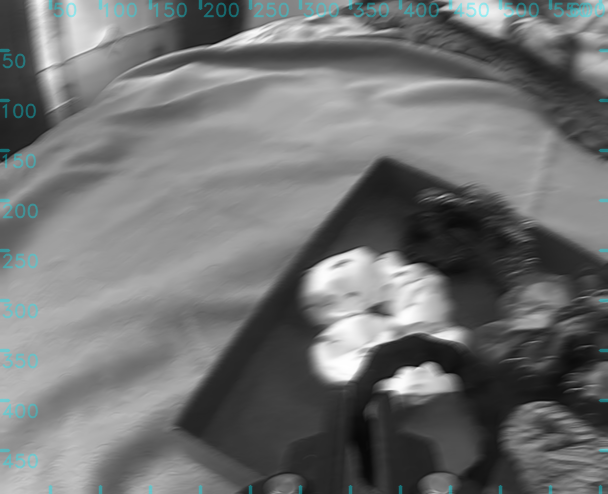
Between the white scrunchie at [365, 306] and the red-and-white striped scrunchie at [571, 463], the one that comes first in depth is the red-and-white striped scrunchie.
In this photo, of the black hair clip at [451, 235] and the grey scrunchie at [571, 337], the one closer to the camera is the grey scrunchie.
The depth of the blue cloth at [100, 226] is 267 mm.
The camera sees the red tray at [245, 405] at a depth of 175 mm.
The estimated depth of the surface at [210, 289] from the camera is 229 mm.
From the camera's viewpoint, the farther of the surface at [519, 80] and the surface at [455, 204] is the surface at [519, 80].
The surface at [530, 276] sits 212 mm from the camera.
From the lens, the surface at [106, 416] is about 171 mm away.
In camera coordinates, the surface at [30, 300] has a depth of 218 mm.
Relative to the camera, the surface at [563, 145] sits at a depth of 455 mm.
